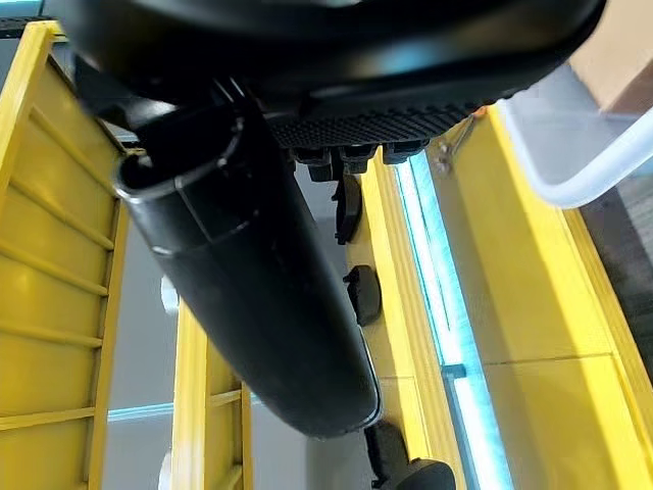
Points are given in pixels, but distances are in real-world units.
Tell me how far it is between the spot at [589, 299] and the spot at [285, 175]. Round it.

About 80 centimetres, straight-line.

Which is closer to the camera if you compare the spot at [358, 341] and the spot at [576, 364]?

That would be the spot at [358, 341].

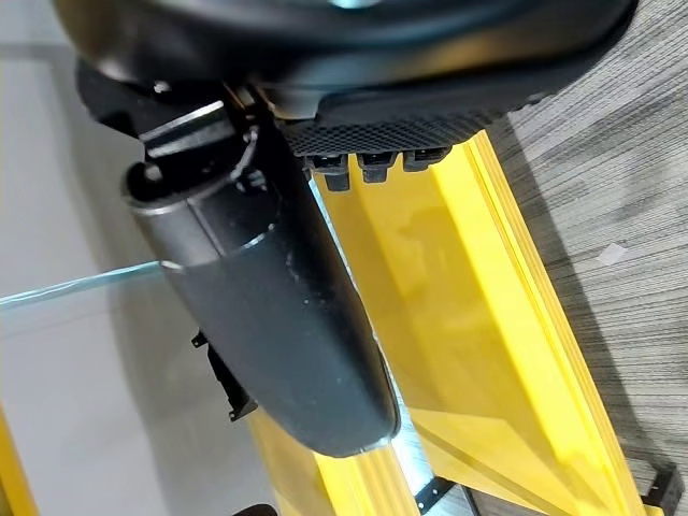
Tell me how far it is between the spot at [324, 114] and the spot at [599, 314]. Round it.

About 78 centimetres, straight-line.

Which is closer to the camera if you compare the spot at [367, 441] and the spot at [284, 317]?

That would be the spot at [284, 317].

